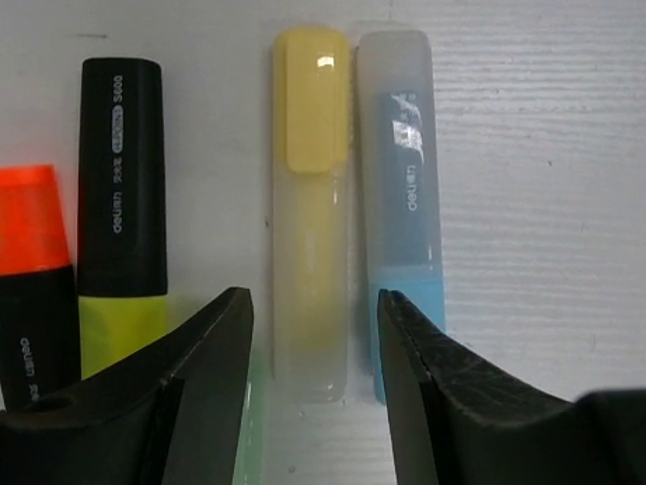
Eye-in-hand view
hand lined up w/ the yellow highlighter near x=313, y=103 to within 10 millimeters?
No.

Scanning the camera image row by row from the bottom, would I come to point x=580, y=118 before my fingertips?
No.

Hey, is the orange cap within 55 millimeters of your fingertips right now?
No.

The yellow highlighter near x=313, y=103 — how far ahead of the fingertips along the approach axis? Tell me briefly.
Around 54 millimeters forward.

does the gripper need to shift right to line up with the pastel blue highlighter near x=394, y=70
Yes.

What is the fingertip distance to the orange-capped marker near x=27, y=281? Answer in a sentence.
Distance is 88 millimeters.

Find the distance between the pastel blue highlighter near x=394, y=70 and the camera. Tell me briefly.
Depth: 170 millimeters.

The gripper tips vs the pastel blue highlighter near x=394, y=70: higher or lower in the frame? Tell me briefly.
The gripper tips are lower in the frame.

